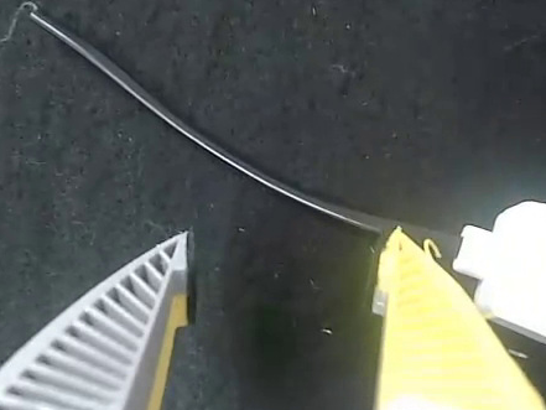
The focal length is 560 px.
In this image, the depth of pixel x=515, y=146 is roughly 0.145 m.
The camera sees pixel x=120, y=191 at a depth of 0.149 m.
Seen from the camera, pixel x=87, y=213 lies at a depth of 0.148 m.
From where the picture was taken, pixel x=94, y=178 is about 0.150 m away.
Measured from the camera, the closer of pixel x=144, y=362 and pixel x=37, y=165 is pixel x=144, y=362.
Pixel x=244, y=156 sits 0.149 m from the camera.
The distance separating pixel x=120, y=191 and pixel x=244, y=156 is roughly 0.034 m.
